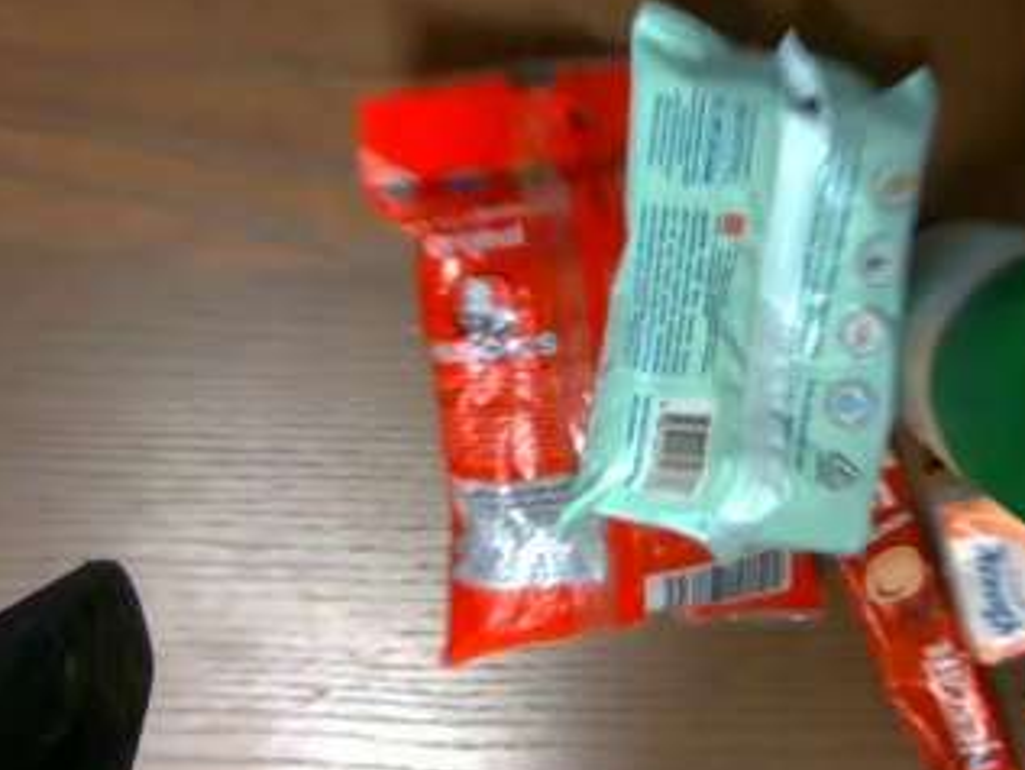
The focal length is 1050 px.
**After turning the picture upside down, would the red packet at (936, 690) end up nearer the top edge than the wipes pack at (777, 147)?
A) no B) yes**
B) yes

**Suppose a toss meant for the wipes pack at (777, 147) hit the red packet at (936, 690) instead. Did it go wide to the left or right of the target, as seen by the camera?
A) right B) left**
A) right

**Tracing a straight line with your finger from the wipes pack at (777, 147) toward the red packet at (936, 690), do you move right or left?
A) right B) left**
A) right

